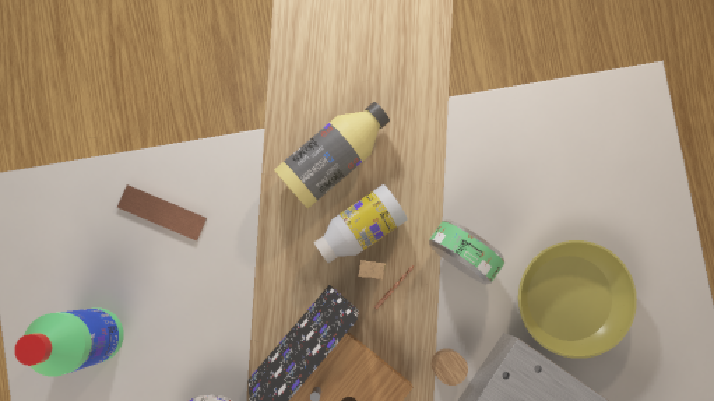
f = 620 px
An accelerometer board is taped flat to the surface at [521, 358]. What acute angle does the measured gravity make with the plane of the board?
90°.
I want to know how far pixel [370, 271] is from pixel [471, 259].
109 millimeters.
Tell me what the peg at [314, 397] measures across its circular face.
11 millimeters.
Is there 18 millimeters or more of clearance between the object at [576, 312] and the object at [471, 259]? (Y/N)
Y.
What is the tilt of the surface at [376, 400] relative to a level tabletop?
0°.
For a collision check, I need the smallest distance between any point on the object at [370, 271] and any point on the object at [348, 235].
9 millimeters.
